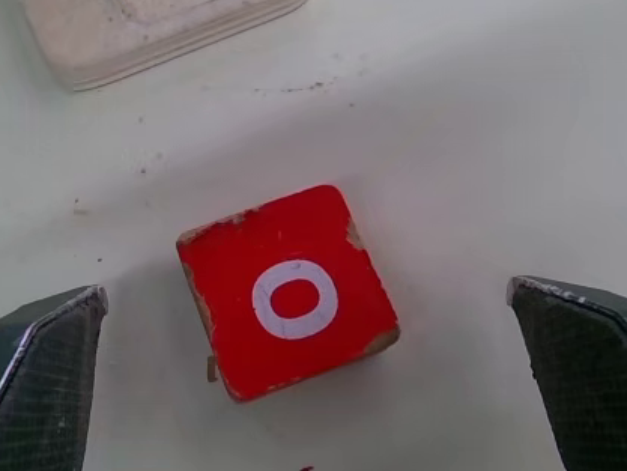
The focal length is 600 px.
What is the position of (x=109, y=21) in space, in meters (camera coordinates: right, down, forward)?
(-0.044, -0.046, 0.126)

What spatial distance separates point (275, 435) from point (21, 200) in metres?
0.067

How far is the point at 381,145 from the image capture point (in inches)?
4.86

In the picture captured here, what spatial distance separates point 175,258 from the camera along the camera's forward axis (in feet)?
0.366

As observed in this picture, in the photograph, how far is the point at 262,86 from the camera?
0.126 meters

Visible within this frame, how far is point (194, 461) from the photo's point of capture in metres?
0.097

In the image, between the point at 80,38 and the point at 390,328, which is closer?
the point at 390,328

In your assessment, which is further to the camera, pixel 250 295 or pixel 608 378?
pixel 250 295

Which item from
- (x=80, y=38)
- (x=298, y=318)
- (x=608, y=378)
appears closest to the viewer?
(x=608, y=378)

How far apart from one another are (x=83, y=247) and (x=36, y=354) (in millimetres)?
44

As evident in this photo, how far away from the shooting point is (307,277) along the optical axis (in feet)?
0.327

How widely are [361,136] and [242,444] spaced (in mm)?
65

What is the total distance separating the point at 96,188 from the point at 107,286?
0.068 ft

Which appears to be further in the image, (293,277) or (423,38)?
(423,38)

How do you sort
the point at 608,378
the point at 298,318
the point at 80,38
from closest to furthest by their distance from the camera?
the point at 608,378 → the point at 298,318 → the point at 80,38

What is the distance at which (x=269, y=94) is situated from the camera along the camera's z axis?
126 mm

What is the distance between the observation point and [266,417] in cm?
10.1

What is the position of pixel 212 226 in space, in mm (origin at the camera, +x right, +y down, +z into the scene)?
(-17, -2, 102)

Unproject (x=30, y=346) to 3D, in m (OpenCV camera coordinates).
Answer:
(-0.034, 0.014, 0.069)

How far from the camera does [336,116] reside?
0.125 m

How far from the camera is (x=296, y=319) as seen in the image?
9.7 cm

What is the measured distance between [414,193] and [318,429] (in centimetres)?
4.9

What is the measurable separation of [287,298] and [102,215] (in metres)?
0.042
